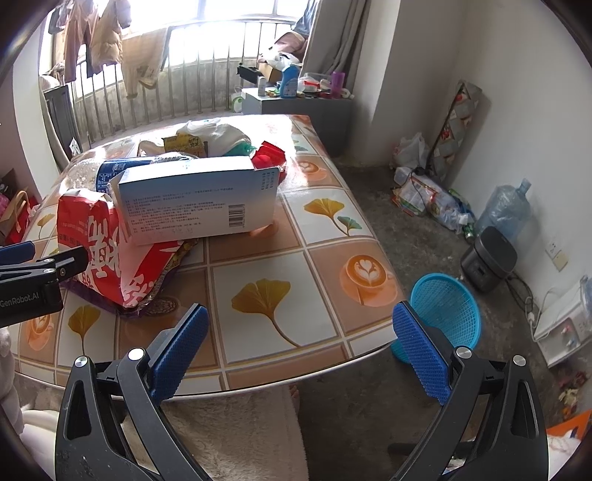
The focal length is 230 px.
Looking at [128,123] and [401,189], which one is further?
[128,123]

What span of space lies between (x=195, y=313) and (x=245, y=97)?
4.493 ft

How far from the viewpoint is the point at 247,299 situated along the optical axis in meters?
0.170

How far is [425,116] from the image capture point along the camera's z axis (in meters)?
1.199

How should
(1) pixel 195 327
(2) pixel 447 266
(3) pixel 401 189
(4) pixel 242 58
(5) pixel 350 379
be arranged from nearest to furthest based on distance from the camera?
1. (1) pixel 195 327
2. (5) pixel 350 379
3. (2) pixel 447 266
4. (3) pixel 401 189
5. (4) pixel 242 58

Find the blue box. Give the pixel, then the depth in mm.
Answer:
[200,200], 171 mm

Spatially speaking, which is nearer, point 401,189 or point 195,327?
point 195,327

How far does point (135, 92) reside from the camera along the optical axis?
1.431 metres

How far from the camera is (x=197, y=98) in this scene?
181.3cm

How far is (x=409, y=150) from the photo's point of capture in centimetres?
124.9

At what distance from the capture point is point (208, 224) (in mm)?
188

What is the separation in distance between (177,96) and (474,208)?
2784 mm

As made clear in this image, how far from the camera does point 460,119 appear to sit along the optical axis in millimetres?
983

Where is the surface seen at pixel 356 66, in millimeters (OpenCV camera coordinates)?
(351, -1124, 1100)

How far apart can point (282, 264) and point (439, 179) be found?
1.557m

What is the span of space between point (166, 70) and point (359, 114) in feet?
6.280

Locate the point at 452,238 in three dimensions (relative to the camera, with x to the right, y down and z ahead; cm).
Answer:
(82.0, -2.3, 104.1)

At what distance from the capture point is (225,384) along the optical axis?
12.4 cm
